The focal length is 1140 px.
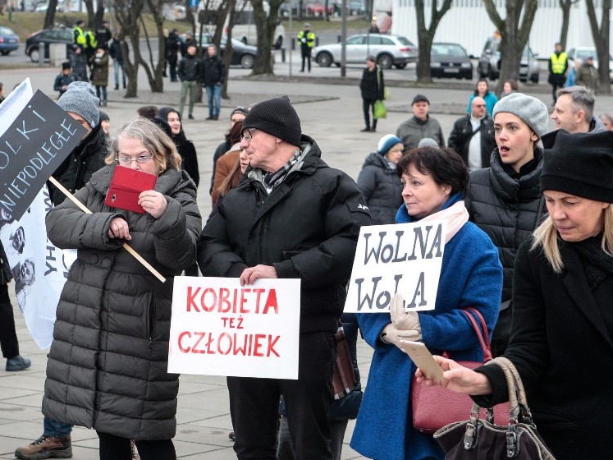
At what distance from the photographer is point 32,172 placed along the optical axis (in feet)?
18.6

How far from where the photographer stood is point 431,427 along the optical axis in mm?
4222

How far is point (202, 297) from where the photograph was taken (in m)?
4.68

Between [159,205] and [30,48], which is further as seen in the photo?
[30,48]

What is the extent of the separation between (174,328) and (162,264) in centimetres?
34

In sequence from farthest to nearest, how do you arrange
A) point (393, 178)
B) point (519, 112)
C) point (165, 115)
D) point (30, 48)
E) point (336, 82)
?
point (30, 48) > point (336, 82) > point (165, 115) > point (393, 178) > point (519, 112)

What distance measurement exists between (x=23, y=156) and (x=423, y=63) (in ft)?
114

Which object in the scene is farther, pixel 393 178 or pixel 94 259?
pixel 393 178

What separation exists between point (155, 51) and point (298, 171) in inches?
2013

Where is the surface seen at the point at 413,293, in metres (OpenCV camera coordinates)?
(0.40, 0.24, 4.25)

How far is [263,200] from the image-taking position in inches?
187

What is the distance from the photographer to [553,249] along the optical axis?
11.4ft

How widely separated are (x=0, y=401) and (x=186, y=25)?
6642 centimetres

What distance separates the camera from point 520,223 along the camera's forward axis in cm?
552

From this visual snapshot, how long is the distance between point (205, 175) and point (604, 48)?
74.6 ft

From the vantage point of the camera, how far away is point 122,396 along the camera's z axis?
4880mm

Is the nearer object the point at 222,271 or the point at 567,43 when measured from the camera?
the point at 222,271

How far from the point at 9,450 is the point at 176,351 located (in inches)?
77.9

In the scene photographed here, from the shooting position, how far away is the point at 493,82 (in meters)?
42.0

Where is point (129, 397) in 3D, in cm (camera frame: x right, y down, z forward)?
(-76, 72, 487)

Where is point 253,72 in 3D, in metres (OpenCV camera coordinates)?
(-1.98, -5.84, 42.25)

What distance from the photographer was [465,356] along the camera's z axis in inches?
175

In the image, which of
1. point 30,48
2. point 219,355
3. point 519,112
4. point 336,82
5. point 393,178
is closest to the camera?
point 219,355
